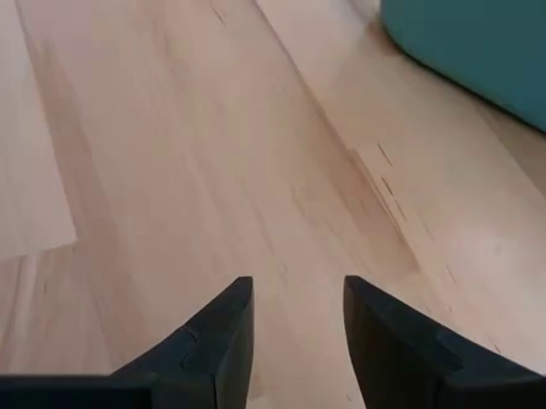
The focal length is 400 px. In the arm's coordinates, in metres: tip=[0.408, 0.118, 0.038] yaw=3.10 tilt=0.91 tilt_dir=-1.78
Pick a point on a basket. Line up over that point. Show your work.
Basket: at (538, 61)
Where the gripper would land: (256, 340)
Offset right in the image ≈ 0.165 m
Offset up in the image ≈ 0.167 m
Image right, in the arm's axes = (cos(yaw), sin(yaw)) = (cos(3.10), sin(3.10)) = (-0.999, 0.042)
Image up, in the arm's axes = (-sin(yaw), cos(yaw)) = (-0.042, -0.999)
Move = offset right * image right + offset up * image up = 0.165 * (-0.999, 0.042) + 0.167 * (-0.042, -0.999) = (-0.172, -0.160) m
Goal = tip + move = (0.408, 0.118) + (-0.172, -0.160) = (0.236, -0.042) m
Distance to move = sqrt((-0.172)^2 + (-0.160)^2) = 0.235 m
Lined up to begin with (within 0.02 m)? 0.235 >= 0.02, so no
